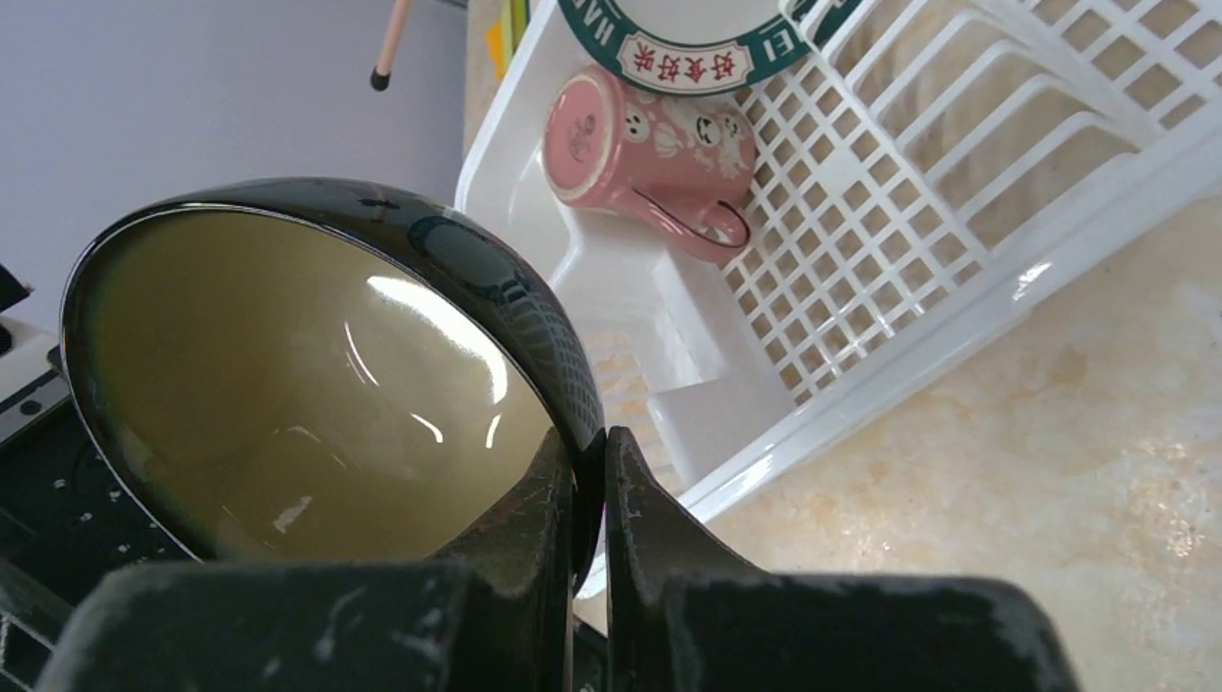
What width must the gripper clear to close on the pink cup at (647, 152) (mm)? I'd put it at 76 millimetres.
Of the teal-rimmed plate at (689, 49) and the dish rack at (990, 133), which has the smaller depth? It's the dish rack.
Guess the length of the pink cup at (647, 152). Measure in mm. About 137 millimetres.
